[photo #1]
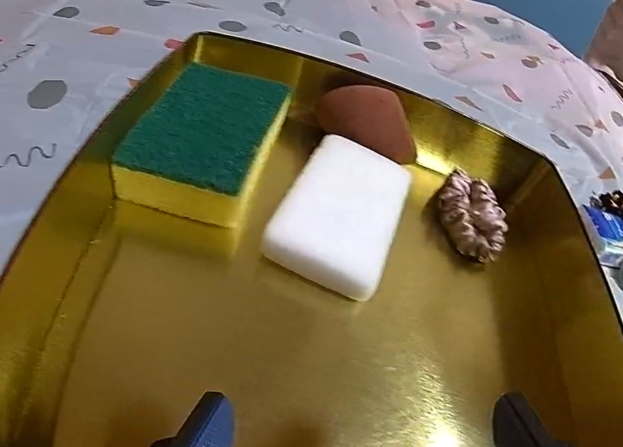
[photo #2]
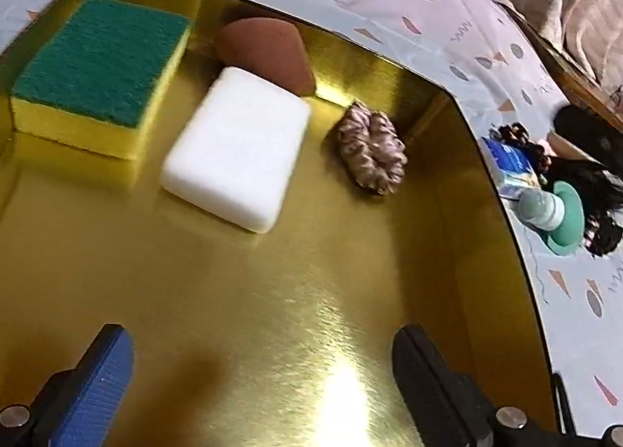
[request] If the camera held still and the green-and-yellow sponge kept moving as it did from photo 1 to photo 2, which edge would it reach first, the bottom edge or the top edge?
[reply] the top edge
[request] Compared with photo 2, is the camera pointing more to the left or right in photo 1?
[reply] left
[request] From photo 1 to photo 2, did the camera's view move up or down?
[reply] down
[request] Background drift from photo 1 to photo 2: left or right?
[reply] left
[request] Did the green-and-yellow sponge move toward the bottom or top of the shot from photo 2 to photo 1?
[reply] bottom
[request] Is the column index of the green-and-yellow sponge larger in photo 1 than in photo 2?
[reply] yes
